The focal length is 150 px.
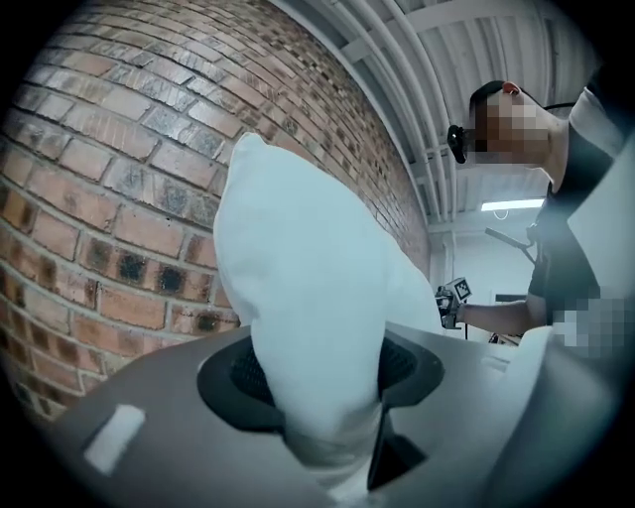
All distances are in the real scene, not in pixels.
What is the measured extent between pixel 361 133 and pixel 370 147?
0.312 feet

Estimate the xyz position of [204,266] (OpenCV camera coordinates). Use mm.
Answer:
(-191, 27, 215)

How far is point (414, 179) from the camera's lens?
1639mm

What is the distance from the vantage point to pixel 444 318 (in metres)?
0.349

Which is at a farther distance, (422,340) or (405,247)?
(405,247)

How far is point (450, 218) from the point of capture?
7.029 ft

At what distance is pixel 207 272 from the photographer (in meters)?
0.219

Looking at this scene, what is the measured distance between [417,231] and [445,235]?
1422 millimetres

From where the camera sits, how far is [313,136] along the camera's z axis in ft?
1.283

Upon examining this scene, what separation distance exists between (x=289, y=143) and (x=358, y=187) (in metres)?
0.336

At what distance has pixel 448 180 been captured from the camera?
1480 millimetres

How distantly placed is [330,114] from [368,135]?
0.351 m

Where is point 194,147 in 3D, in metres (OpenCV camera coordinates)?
(-0.219, -0.183, 0.187)

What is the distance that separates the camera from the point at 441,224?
2296 mm

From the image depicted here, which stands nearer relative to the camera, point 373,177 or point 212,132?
point 212,132

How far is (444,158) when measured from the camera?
1.224 meters

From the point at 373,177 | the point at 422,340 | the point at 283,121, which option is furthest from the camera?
the point at 373,177
